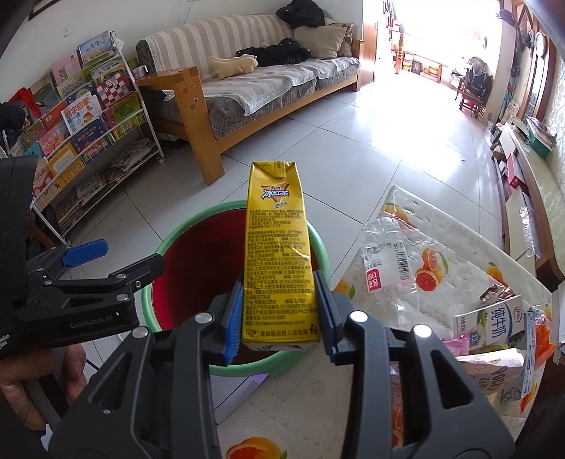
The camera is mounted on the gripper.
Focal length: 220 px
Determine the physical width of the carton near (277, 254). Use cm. 3.5 cm
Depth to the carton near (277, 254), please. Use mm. 113 mm
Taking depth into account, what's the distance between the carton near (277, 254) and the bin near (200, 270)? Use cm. 29.5 cm
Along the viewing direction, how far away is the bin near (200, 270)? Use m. 0.362 m
